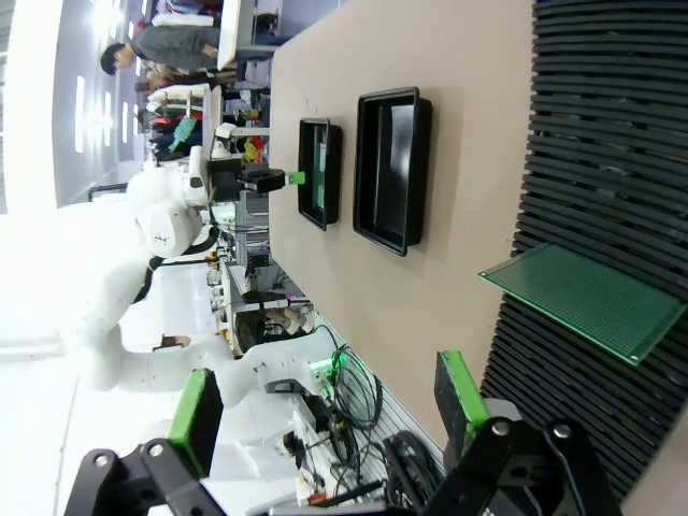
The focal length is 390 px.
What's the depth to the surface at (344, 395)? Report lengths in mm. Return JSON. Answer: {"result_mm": 1085}
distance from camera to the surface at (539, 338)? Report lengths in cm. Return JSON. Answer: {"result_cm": 28.4}
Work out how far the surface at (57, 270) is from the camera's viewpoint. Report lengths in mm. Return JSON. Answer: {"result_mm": 3388}
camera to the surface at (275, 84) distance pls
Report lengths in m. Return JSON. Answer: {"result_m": 0.967}
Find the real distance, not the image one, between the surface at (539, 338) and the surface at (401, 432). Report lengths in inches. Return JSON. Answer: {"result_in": 23.4}
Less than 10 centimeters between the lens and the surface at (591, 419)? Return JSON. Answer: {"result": false}
